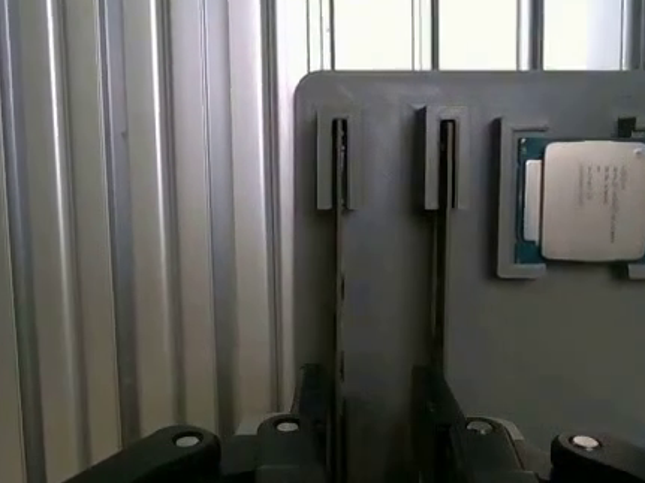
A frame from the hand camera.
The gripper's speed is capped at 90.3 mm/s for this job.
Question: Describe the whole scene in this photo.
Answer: A grey plate with rounded corners lies on a ribbed metal surface, with a computer processor held in a bracket on its right side. To the left of the processor, two narrow upright holders line up with long, thin dark strips. Black gripper fingers reach in from the bottom edge.

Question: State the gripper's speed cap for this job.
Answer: 90.3 mm/s

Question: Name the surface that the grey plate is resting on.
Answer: A ribbed metal surface

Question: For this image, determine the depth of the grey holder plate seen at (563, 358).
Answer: About 22.6 cm

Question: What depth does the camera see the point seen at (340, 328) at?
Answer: About 22.4 cm

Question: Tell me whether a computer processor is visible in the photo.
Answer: Yes, a computer processor is visible.

